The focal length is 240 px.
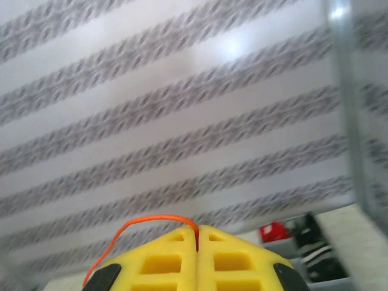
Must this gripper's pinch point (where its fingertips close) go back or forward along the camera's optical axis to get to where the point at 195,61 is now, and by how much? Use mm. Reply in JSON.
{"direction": "forward", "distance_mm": 481}

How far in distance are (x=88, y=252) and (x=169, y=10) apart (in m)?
0.82

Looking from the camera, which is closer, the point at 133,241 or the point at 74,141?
the point at 74,141

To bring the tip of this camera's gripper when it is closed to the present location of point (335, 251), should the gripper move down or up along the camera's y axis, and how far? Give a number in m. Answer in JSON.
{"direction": "down", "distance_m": 0.190}

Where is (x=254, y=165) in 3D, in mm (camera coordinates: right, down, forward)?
(172, 50, 675)

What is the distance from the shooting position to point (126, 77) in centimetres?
59.9

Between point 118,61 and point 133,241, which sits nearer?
point 118,61

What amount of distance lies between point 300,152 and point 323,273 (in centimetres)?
29.8

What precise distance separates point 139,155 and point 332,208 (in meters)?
0.60

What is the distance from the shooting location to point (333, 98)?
1.923 ft

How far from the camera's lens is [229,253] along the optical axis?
7.0 cm

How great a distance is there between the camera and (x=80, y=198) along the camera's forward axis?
75.4cm

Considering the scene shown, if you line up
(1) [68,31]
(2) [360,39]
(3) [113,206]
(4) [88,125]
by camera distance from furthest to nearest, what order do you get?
(3) [113,206]
(4) [88,125]
(1) [68,31]
(2) [360,39]

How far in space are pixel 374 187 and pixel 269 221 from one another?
0.30 meters

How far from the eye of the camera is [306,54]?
552 mm

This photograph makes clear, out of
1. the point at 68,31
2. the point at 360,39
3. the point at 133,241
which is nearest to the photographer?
the point at 360,39

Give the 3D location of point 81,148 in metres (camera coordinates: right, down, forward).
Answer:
(-0.324, 0.000, 0.683)

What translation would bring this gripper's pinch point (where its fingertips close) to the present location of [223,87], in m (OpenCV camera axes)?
(0.074, -0.187, 0.500)

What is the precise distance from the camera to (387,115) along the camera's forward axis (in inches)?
18.50

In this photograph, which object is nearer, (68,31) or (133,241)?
(68,31)

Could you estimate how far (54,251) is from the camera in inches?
33.58

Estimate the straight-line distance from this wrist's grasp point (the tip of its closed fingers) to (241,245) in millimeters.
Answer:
25

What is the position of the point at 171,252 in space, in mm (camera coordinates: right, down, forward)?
(-7, 32, 74)

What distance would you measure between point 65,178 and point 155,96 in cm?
39.0

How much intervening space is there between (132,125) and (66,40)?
25.6 cm

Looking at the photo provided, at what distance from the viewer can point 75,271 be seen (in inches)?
34.87

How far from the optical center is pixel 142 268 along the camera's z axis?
67mm
